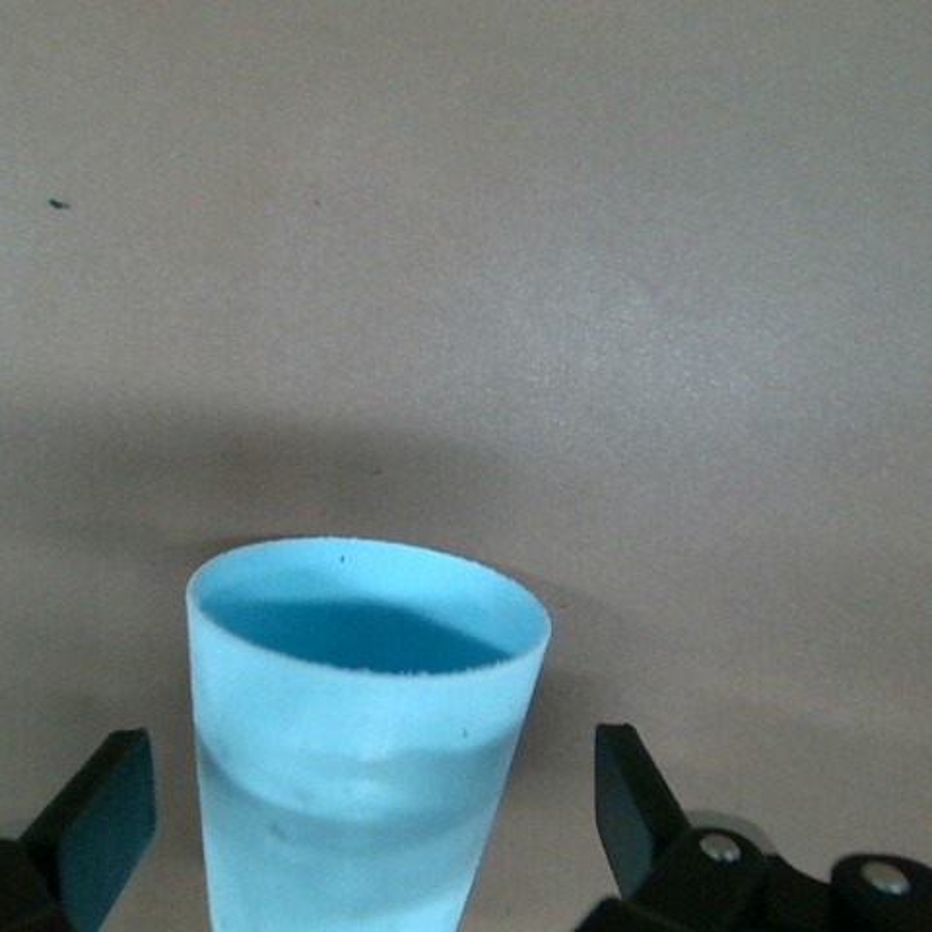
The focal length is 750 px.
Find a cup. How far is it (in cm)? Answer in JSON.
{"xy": [391, 797], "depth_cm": 13.9}
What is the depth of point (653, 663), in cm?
19.5
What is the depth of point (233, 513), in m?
0.19
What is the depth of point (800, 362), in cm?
18.8
